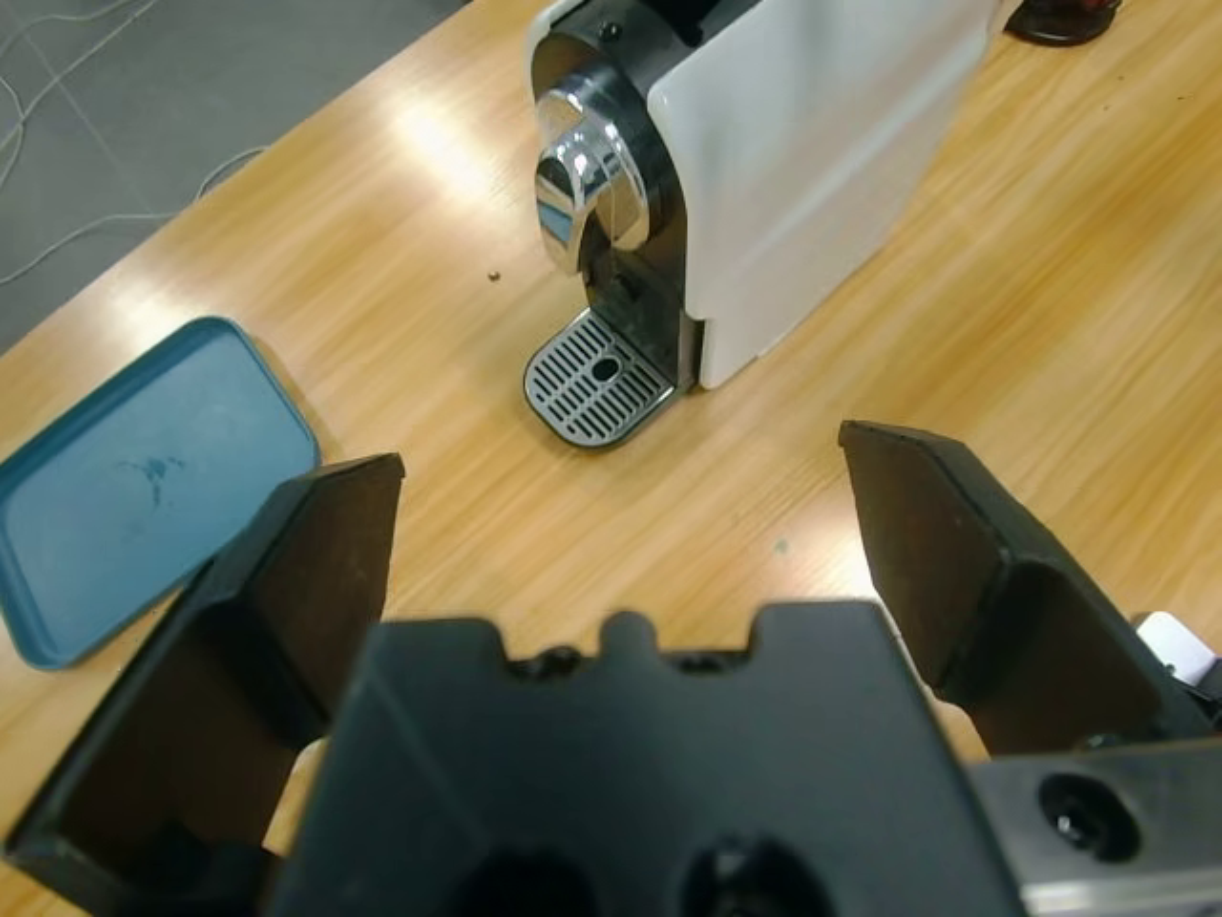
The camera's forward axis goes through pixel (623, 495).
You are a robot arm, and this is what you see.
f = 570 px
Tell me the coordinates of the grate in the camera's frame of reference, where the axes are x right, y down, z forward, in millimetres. -20, -70, 366
